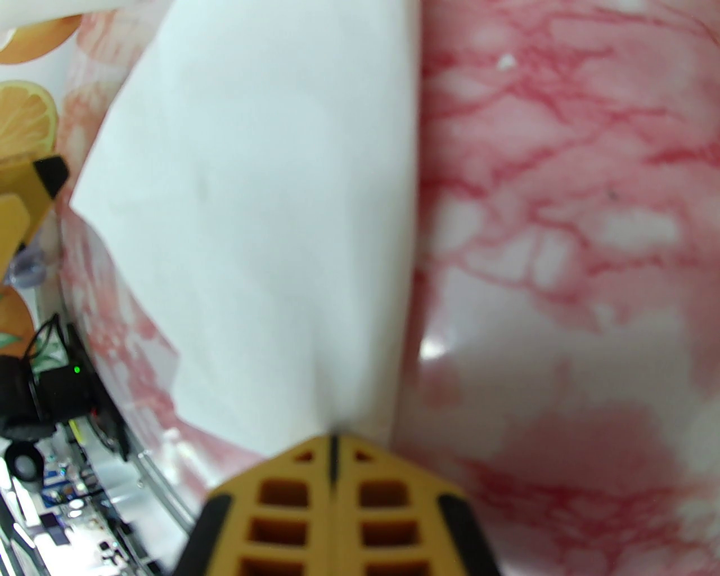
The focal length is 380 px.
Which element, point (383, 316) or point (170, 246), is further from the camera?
point (170, 246)

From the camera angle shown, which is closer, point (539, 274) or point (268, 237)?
point (539, 274)

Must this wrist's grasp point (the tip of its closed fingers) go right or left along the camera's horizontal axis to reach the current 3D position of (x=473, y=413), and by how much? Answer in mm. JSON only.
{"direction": "right", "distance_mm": 27}

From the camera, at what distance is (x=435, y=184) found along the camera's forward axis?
0.07 m

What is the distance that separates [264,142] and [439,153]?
0.152 feet

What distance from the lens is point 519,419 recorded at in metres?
0.07

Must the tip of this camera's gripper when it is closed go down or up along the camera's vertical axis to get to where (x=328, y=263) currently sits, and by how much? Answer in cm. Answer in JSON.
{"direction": "up", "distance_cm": 5.1}

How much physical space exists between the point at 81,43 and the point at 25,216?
1.078 feet

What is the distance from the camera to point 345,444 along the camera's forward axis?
0.270 ft

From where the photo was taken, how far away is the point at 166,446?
203 mm

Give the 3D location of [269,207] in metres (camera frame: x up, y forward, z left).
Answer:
(0.017, 0.095, 0.018)

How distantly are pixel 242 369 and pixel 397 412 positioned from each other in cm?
5.6

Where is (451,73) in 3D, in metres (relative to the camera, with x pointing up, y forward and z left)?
(0.041, 0.066, -0.023)

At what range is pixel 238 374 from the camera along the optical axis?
0.395ft

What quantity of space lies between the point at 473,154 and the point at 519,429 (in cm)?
5.7

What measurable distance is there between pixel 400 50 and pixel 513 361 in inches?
2.66

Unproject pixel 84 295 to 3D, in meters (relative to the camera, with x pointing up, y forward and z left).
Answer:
(-0.023, 0.294, 0.242)

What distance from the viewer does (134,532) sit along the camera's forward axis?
0.52 metres

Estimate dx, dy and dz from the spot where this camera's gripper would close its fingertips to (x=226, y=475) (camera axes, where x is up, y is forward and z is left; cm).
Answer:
(-4.8, 6.3, 5.6)

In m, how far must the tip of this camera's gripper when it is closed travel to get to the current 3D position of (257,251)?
0.06

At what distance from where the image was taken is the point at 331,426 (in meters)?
0.09

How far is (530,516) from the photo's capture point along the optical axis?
0.212ft

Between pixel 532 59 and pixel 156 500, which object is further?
pixel 156 500

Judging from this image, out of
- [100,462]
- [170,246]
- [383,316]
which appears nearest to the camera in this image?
[383,316]

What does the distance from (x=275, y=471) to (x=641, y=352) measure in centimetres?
7.7

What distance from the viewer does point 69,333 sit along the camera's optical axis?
1.201 feet

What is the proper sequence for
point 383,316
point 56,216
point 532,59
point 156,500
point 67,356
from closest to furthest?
point 532,59, point 383,316, point 156,500, point 67,356, point 56,216
